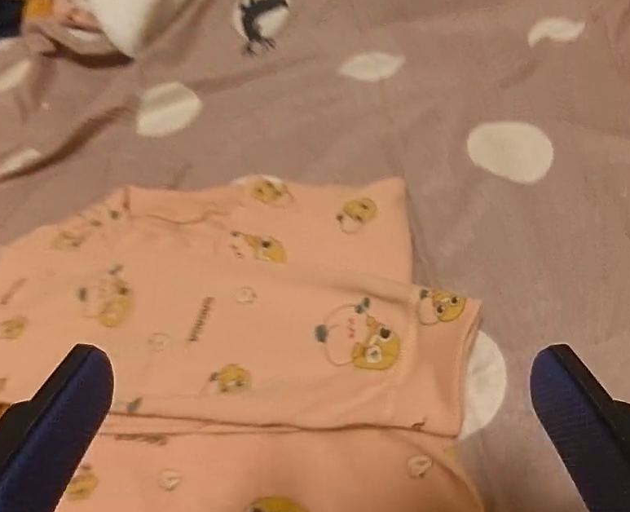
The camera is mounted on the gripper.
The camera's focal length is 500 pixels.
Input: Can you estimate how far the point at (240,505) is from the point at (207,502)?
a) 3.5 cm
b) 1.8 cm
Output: b) 1.8 cm
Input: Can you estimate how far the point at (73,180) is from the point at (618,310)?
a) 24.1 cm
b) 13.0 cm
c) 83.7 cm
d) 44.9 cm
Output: d) 44.9 cm
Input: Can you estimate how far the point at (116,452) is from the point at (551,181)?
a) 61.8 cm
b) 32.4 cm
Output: b) 32.4 cm
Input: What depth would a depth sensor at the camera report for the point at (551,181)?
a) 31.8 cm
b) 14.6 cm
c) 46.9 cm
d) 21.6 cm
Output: a) 31.8 cm
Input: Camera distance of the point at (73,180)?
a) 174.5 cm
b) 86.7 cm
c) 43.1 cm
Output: c) 43.1 cm
